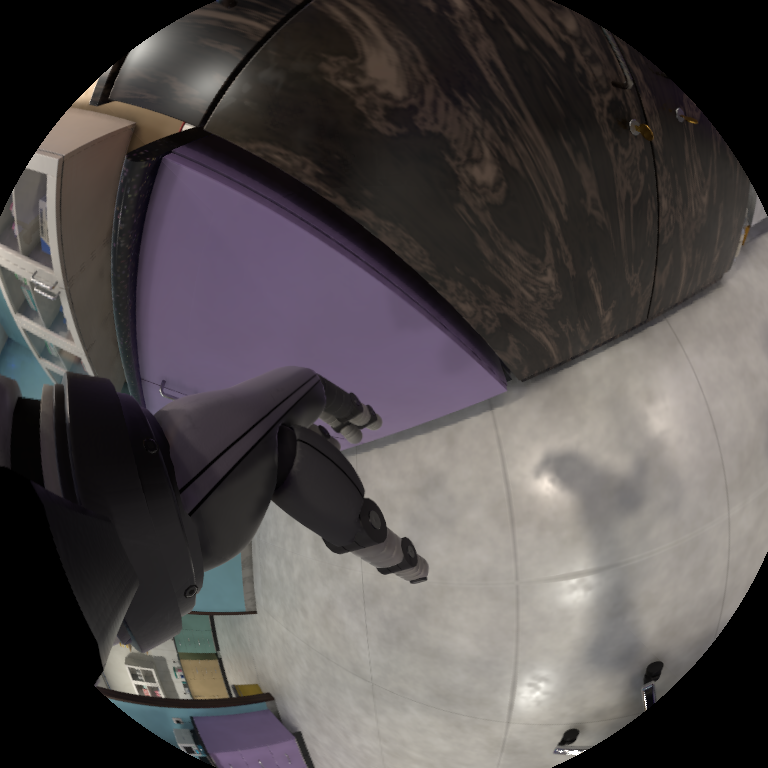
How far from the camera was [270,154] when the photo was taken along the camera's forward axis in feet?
0.490

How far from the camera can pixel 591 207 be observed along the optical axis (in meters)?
0.184

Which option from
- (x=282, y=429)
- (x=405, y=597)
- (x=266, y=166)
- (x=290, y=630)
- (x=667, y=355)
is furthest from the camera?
(x=290, y=630)

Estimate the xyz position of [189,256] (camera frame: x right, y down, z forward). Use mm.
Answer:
(-221, -145, 201)

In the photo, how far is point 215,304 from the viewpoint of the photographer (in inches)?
10.73

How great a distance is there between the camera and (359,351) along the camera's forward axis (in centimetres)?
39.6

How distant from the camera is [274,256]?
229mm

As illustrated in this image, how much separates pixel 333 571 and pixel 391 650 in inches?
17.67

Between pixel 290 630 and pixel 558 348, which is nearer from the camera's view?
pixel 558 348

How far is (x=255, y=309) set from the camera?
29.3 cm

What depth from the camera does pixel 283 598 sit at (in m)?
1.089

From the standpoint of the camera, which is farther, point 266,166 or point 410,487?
point 410,487

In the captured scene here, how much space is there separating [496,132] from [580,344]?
0.489 metres

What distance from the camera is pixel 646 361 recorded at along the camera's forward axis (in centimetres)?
38.3

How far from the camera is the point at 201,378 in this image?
0.426 m

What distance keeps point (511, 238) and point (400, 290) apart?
0.530 feet

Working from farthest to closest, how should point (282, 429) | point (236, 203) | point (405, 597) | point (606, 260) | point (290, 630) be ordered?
point (290, 630)
point (405, 597)
point (606, 260)
point (236, 203)
point (282, 429)

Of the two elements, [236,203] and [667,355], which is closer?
[236,203]

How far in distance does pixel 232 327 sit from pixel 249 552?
6.872ft

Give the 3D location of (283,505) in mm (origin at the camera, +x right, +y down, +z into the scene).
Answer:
(-32, 39, 70)

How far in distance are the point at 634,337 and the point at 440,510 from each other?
74.9 cm

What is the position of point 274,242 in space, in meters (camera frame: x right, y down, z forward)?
(-0.112, -0.145, 0.214)

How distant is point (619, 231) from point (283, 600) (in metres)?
2.055
